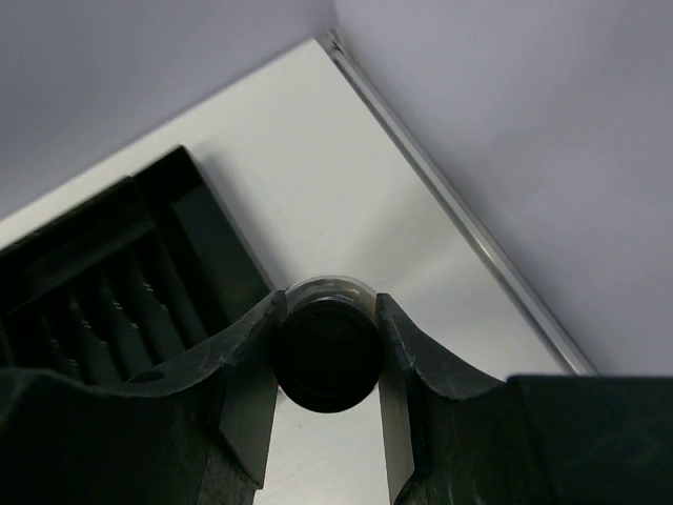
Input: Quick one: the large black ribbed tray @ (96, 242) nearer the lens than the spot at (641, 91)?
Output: No.
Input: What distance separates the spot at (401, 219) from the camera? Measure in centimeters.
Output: It's about 51.0 centimeters away.
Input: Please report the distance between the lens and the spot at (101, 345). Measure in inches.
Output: 19.6 inches or so.
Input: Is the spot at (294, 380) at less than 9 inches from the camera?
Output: Yes.
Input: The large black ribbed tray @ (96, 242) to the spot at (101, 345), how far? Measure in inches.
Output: My estimate is 5.2 inches.
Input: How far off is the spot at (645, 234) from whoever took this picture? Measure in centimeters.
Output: It's 29.2 centimeters away.
